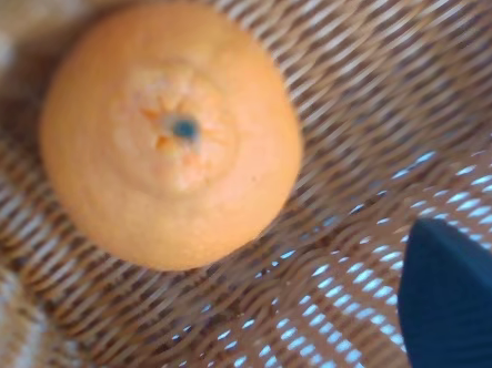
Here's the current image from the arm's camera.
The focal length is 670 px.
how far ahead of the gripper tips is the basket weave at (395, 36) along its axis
The basket weave at (395, 36) is 5.6 in ahead.
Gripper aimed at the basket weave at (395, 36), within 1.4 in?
no
